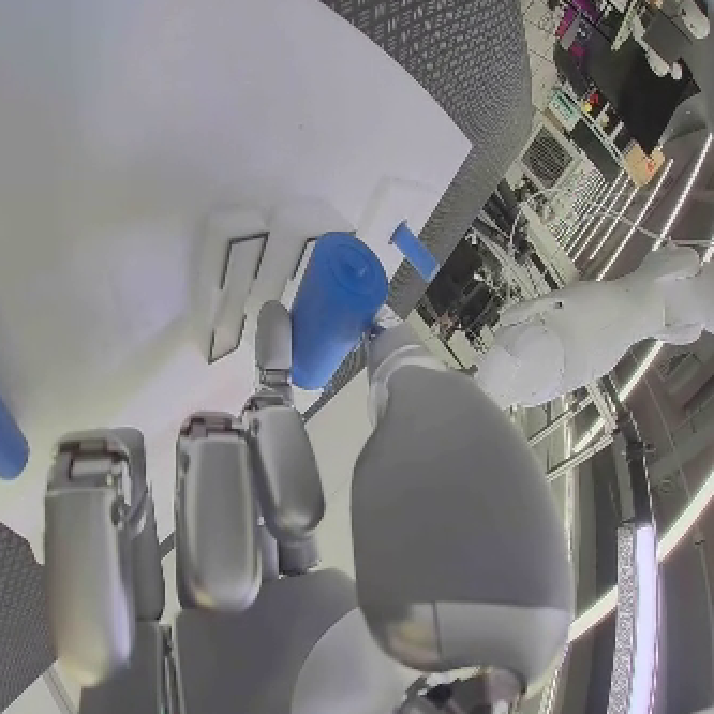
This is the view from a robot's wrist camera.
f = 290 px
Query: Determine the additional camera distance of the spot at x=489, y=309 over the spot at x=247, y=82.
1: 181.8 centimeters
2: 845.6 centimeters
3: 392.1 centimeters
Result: 1
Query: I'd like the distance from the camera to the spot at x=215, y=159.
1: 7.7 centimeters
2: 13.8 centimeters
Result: 1
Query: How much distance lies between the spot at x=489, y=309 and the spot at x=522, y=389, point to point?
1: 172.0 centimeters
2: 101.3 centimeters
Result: 1
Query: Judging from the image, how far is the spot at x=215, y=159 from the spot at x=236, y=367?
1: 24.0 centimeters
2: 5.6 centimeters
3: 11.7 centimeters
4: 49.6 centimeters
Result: 3
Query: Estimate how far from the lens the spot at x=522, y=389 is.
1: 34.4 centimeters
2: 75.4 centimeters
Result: 1
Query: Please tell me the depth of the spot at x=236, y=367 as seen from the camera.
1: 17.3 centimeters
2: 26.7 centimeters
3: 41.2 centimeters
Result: 1
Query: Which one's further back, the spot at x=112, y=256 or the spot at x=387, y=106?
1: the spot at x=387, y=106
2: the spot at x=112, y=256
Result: 1
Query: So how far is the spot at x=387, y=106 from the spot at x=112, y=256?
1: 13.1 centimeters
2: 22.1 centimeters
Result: 1
